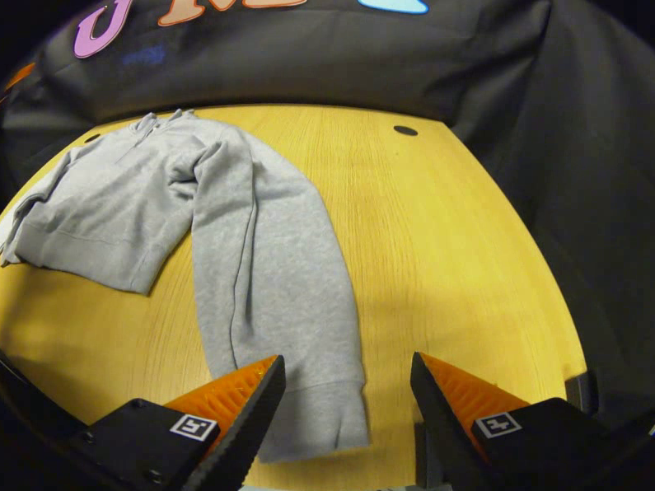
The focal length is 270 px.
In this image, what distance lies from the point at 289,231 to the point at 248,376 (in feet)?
0.57

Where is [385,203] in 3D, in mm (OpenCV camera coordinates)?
(71, -59, 315)

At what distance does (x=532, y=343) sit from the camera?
0.19m

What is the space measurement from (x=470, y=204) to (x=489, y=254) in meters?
0.10

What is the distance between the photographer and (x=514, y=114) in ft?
1.71

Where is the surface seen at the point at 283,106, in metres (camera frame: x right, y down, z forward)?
(-0.114, -0.387, 0.562)

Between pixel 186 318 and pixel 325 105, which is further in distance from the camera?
pixel 325 105

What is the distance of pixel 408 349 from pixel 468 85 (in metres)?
0.71

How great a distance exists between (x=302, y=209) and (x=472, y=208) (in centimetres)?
23.2

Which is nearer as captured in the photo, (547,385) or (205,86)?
(547,385)

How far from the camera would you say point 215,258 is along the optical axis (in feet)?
0.77

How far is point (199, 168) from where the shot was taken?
0.26 meters

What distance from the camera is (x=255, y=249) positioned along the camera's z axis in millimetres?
248

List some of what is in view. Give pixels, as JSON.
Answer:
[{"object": "black cloth booth wall", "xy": [602, 176]}]

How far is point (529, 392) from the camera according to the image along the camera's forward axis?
0.15 meters

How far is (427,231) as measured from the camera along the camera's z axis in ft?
0.94

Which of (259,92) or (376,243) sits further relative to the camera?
(259,92)

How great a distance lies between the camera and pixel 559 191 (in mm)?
475
